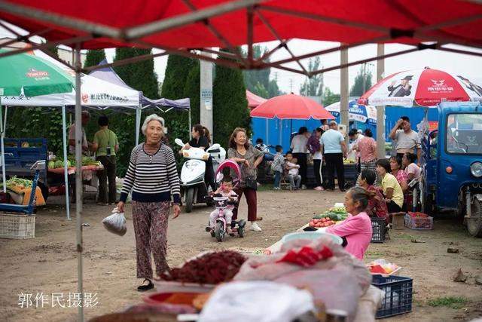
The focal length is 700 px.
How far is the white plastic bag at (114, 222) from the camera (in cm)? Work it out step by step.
Opposite edges: (108, 215), (125, 234)
Actual size: about 29.7 cm
Size in the image = sqrt((125 - 108)^2 + (234 - 215)^2) = 25 px
Distance = focal length * actual size / size in the image = 700 * 29.7 / 25 = 831.6 cm
